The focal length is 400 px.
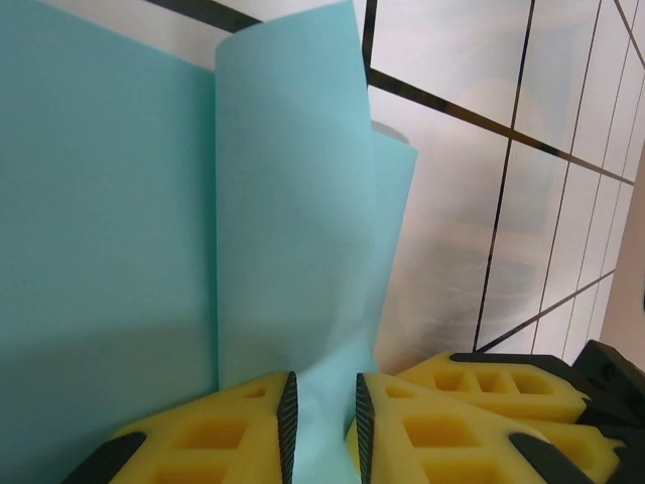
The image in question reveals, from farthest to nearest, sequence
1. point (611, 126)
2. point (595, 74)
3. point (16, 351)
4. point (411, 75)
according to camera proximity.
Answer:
point (611, 126)
point (595, 74)
point (411, 75)
point (16, 351)

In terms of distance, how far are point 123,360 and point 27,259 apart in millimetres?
23

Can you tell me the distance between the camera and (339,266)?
0.286 feet

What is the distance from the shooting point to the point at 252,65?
0.06m

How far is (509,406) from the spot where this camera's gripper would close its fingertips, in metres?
0.06

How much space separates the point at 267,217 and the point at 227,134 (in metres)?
0.02

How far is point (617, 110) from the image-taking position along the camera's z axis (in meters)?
0.31

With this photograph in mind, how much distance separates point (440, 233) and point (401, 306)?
3.0cm

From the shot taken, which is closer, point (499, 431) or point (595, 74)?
point (499, 431)

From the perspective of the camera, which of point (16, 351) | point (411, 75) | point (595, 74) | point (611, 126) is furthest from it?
point (611, 126)

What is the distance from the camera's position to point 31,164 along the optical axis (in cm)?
5.3

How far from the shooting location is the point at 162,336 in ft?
0.23

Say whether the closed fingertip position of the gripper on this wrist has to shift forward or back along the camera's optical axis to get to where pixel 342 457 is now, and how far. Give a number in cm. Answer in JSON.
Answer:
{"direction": "forward", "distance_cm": 1.9}

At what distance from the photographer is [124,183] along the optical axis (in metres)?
0.06

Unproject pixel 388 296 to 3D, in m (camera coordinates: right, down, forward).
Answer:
(0.021, 0.016, 0.123)

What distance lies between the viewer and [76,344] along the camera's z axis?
61 millimetres

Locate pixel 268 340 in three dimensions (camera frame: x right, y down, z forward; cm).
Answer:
(-1.1, 2.0, 8.3)

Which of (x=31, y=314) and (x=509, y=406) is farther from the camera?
(x=509, y=406)

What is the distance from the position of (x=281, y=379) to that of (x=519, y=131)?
0.499ft

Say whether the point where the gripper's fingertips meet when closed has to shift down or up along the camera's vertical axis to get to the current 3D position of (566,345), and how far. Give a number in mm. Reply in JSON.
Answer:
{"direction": "down", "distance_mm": 53}

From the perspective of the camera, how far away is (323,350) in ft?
0.31

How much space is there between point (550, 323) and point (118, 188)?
0.991 feet

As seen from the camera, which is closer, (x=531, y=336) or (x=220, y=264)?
(x=220, y=264)

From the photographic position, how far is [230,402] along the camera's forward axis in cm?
7.4

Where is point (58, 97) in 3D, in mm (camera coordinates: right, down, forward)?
(-36, -20, 54)

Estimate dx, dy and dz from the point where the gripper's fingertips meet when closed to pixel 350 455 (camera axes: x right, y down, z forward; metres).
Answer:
(0.007, 0.027, 0.021)
